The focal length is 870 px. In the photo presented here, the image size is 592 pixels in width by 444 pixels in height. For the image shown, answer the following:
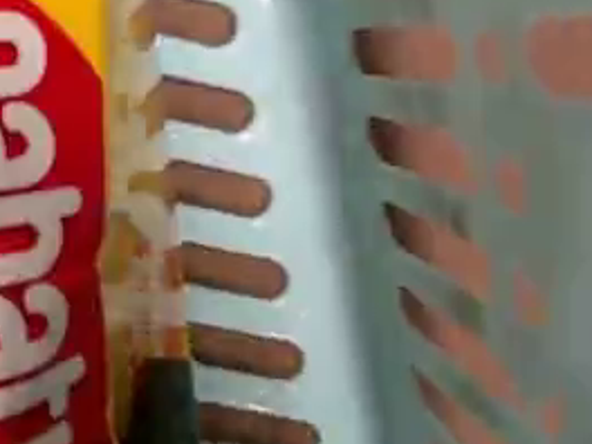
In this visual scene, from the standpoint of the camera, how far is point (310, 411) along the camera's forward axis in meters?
0.236

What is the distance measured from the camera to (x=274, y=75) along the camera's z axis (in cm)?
21.5

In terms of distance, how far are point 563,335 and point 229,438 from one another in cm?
11.7

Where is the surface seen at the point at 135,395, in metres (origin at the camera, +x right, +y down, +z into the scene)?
(-0.023, 0.025, 0.127)

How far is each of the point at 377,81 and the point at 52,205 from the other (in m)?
0.106

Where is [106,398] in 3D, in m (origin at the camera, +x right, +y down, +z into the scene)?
(-0.023, 0.022, 0.107)

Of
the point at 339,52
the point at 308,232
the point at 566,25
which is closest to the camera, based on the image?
the point at 566,25

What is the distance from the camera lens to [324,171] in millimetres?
222

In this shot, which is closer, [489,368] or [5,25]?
[5,25]

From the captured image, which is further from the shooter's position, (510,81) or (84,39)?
(510,81)

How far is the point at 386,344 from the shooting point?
0.225 m

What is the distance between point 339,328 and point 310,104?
58 millimetres

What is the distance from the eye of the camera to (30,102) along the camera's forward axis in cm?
8.8

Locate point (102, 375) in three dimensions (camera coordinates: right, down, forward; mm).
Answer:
(-24, 19, 106)

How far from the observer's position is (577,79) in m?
0.117

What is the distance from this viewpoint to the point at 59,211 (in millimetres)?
94

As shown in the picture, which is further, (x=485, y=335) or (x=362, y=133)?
(x=362, y=133)

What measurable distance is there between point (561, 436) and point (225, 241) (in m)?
0.098

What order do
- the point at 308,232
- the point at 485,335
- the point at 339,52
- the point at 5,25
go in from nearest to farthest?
the point at 5,25 < the point at 485,335 < the point at 339,52 < the point at 308,232

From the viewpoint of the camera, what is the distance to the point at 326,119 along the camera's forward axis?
0.217 metres

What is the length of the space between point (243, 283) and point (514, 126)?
105 millimetres

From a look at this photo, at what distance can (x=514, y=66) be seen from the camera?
0.426ft

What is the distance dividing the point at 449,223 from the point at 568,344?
3.7cm
